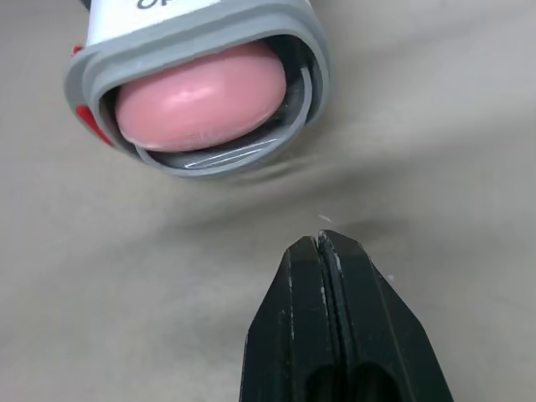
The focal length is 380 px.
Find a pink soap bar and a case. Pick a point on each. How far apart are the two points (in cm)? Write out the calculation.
Pink soap bar: pixel (201, 98), depth ≈ 9.8 cm
Case: pixel (195, 37), depth ≈ 9.6 cm
Difference in the image plane ≈ 1.5 cm
Depth difference = 9.8 - 9.6 = 0.2 cm
Straight-line distance = √(difference in the image plane² + depth difference²) = √(1.5² + 0.2²) = 1.5 cm
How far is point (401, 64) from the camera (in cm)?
14.4
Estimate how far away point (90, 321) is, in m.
0.123
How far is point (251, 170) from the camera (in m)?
0.136
